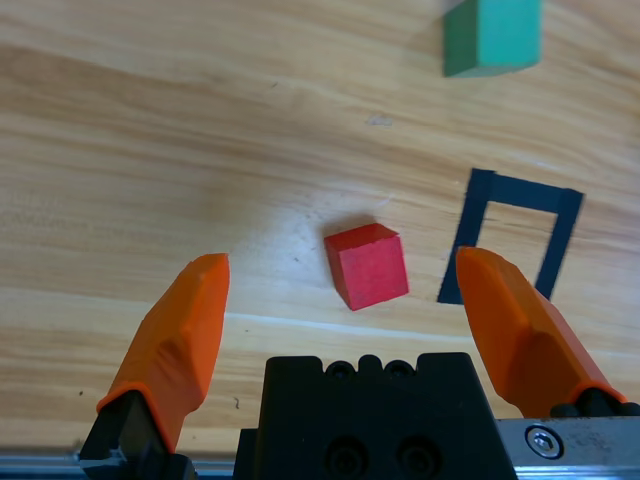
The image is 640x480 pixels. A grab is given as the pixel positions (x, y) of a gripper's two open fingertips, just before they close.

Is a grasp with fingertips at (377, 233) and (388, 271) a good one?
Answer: No

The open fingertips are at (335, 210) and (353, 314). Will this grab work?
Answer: Yes

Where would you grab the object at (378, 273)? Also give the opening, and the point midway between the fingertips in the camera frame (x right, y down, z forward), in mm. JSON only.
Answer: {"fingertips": [[308, 269], [407, 238]], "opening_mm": 72, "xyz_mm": [27, 7, 268]}

